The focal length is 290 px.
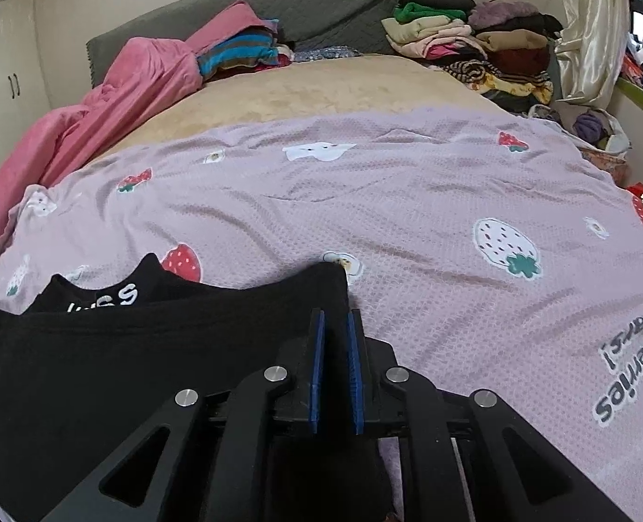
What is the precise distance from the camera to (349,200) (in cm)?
26.7

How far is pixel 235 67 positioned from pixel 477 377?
59.86 inches

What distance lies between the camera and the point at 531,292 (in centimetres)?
17.0

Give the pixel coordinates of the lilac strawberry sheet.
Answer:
[386,201]

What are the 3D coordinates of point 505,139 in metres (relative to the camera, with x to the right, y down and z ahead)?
(0.287, -0.189, 0.354)

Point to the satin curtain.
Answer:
(592, 18)

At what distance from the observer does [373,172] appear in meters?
0.30

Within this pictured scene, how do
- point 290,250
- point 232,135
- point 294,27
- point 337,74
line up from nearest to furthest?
point 290,250 → point 232,135 → point 337,74 → point 294,27

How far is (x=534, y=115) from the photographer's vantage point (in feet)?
3.11

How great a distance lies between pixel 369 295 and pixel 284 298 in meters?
0.06

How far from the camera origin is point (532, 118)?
3.059 feet

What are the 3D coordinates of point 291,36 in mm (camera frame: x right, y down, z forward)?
(-196, -1301, 1296)

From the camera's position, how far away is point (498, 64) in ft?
3.22

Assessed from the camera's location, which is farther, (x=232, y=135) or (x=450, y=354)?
(x=232, y=135)

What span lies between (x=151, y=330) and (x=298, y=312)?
0.10 meters

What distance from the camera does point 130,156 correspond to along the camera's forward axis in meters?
0.44

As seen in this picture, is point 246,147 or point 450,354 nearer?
point 450,354

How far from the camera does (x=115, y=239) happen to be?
0.27 metres

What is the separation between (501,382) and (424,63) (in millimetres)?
1479
